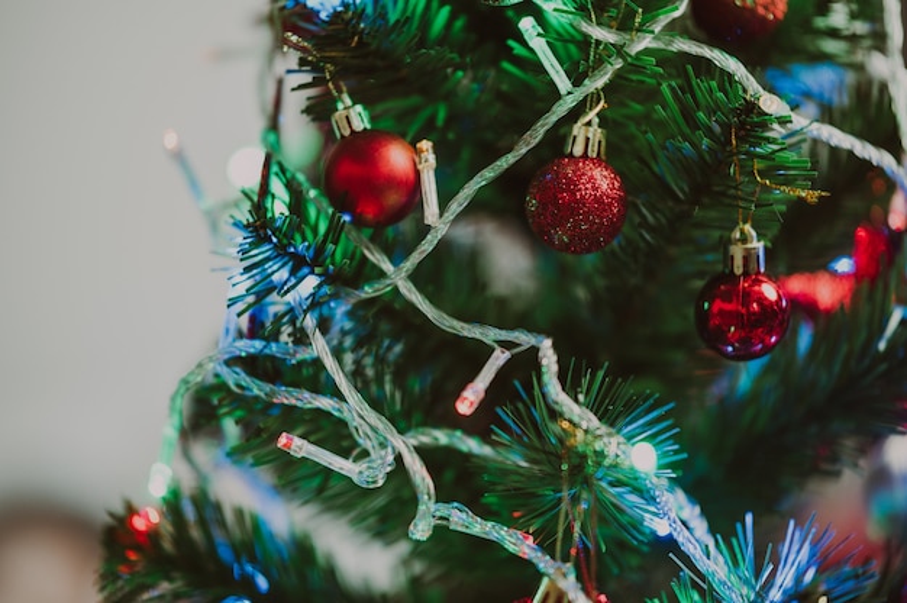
Measured from the camera, the shiny red ball ornament near 742,303 is 41.8 centimetres away.
The camera is separated from the dark red bauble near 373,177 by 42.1 centimetres.
Of the point at 603,279 and the red bauble near 575,205, the one nearer the lens is the red bauble near 575,205.
